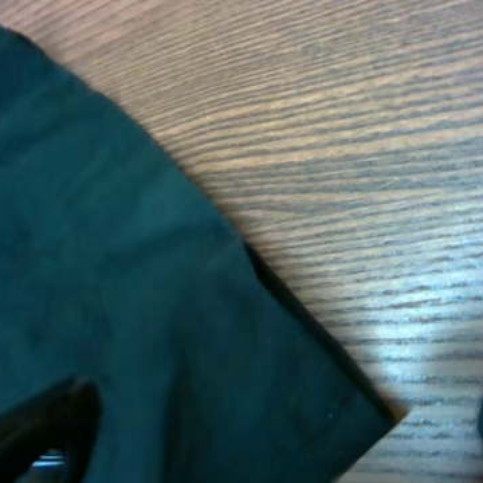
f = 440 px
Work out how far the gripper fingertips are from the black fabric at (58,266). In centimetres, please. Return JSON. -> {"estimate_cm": 11.3}
